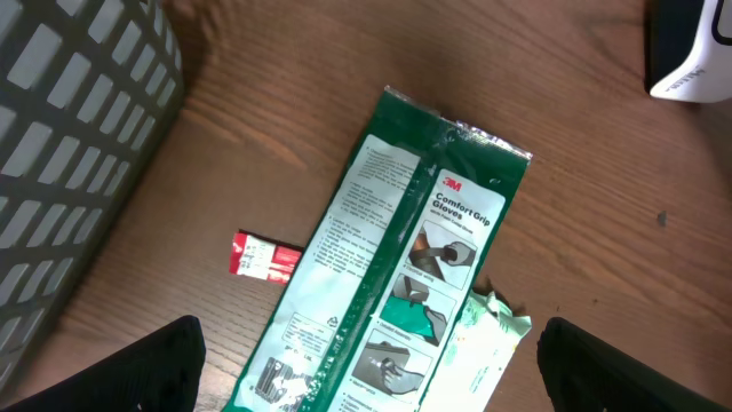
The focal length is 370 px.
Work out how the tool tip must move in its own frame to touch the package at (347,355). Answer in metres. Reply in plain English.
It's 0.016 metres to the left, 0.153 metres down and 0.133 metres forward in the gripper's frame.
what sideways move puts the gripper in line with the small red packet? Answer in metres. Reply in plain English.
Looks like 0.086 metres to the left.
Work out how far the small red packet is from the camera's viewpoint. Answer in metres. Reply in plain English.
That's 0.309 metres.
